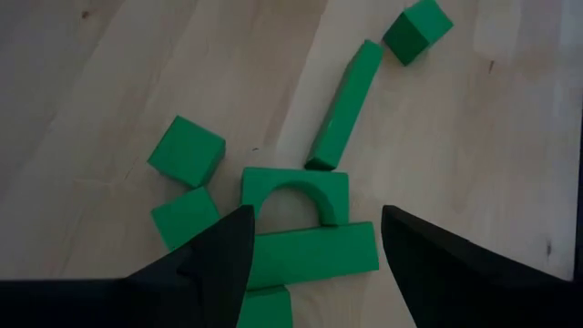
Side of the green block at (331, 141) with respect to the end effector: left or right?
right
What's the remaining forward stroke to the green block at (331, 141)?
8 centimeters
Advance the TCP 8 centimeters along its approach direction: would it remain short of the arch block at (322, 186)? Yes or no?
no
